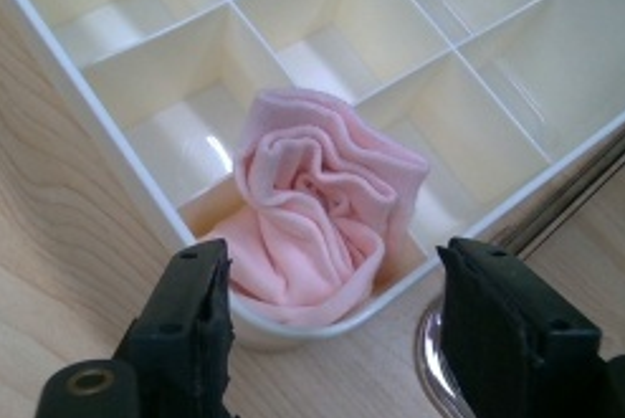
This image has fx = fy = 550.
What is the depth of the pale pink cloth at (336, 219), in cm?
17.9
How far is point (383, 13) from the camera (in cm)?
22.8
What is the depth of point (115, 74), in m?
0.191
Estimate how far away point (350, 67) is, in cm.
25.4
